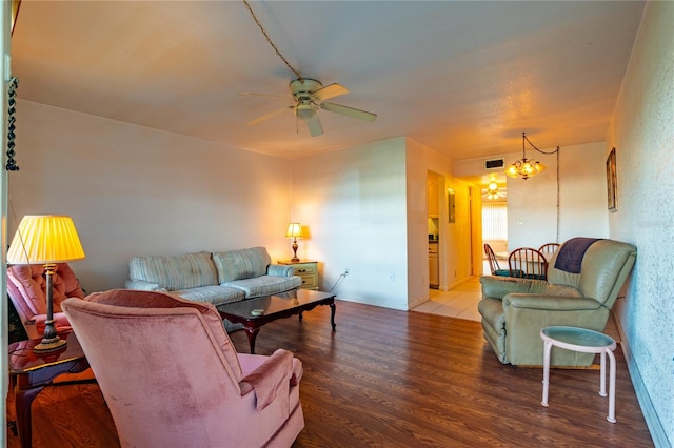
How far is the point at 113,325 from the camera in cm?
121

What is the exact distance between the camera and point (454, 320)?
4188 millimetres

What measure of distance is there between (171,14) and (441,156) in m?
4.80

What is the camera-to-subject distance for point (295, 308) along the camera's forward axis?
3.30 metres

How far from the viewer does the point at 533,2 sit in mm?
1865

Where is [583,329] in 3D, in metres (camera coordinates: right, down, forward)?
(1.77, 0.76, 2.37)

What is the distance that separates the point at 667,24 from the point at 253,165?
15.7ft

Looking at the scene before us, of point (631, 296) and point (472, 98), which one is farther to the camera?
point (472, 98)

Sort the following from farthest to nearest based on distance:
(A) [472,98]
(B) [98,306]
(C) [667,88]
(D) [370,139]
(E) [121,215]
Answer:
1. (D) [370,139]
2. (E) [121,215]
3. (A) [472,98]
4. (C) [667,88]
5. (B) [98,306]

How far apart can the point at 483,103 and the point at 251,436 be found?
11.2 feet

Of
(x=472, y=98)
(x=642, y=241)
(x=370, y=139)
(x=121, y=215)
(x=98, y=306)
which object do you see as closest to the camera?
(x=98, y=306)

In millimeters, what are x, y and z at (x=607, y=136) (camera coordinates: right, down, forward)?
(3671, -1195, 4492)

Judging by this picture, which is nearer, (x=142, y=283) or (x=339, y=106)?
(x=339, y=106)

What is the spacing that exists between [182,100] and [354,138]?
2.33 metres

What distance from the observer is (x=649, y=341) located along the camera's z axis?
2029 millimetres

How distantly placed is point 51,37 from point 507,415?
12.6 feet

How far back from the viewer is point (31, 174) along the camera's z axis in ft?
10.6

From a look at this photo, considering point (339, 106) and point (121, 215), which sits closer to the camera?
point (339, 106)

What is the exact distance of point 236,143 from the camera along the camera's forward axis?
4910 millimetres

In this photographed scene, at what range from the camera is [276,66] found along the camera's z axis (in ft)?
8.40

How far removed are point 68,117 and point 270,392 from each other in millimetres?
3712

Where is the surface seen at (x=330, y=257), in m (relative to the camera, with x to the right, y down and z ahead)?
(-0.12, 0.56, 5.60)

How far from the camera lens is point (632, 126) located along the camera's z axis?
8.43ft
